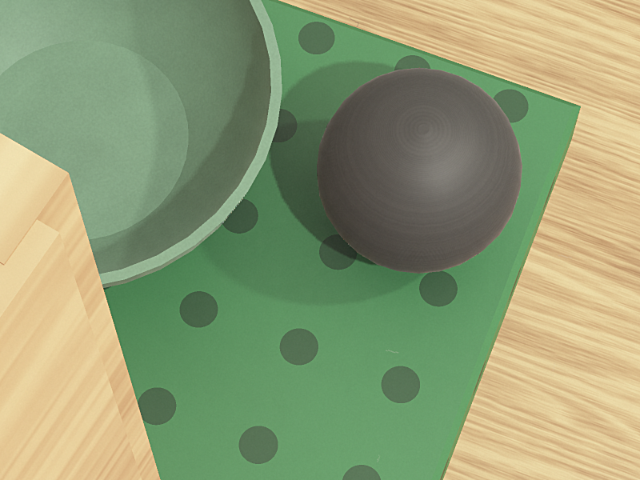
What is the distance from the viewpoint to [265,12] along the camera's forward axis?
0.575 m

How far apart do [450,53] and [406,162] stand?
0.842 meters

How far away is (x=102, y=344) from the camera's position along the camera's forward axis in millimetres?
324

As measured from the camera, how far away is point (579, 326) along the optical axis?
51.52 inches

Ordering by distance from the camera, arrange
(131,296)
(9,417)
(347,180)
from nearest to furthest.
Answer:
1. (9,417)
2. (347,180)
3. (131,296)

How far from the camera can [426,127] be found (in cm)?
54.5

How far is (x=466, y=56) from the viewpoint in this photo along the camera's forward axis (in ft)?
4.514

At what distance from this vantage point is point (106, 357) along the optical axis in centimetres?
33.0

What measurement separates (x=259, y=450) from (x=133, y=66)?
122 millimetres

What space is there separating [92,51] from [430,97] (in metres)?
0.116

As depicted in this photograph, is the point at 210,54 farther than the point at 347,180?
Yes

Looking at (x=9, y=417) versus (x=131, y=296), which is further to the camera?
(x=131, y=296)

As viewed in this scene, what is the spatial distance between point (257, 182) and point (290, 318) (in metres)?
0.043

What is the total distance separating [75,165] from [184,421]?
0.271ft

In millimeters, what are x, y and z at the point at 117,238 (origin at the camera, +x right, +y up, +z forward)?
(-58, 1, 588)

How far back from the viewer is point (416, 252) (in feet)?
1.820

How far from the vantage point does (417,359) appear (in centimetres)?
58.2

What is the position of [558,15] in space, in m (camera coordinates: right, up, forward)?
(0.160, 0.151, 1.386)

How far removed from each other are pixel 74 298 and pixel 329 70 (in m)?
0.337

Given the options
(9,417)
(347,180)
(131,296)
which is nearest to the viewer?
(9,417)

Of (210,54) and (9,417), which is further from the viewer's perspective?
(210,54)

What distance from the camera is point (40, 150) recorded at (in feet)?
1.970

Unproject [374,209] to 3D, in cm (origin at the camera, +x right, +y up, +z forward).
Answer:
(1.5, 0.8, 54.9)
